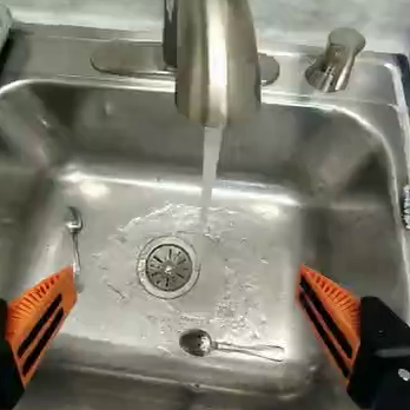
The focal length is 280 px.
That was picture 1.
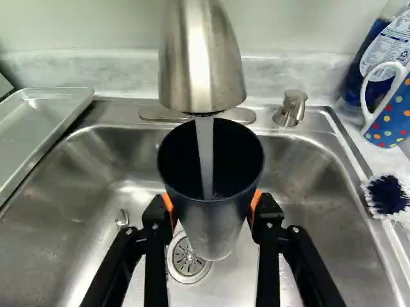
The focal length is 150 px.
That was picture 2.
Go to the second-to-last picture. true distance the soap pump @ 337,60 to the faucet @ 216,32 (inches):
11
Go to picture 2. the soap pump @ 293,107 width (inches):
2
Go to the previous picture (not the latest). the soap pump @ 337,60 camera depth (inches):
13
